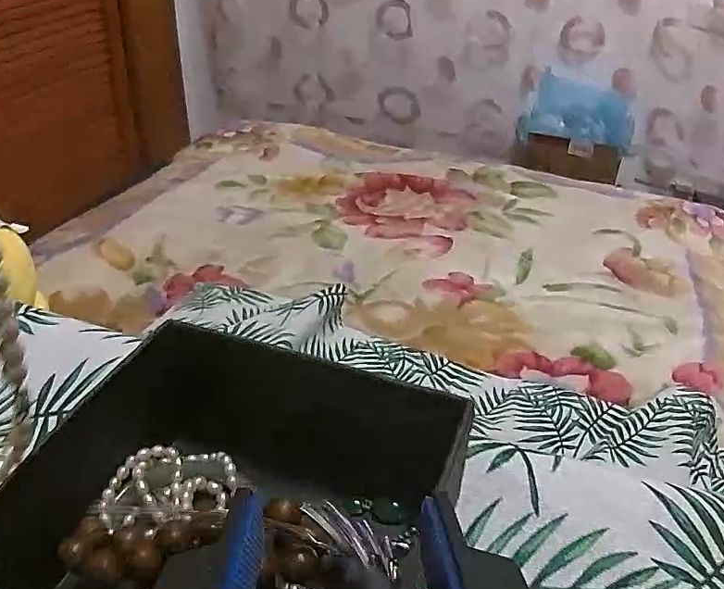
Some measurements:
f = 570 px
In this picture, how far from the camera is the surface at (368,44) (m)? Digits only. 1.898
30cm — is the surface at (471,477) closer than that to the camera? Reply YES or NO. YES
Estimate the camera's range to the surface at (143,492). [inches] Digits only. 7.6
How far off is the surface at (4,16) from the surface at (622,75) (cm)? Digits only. 174.6
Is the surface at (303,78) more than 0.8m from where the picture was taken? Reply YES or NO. YES
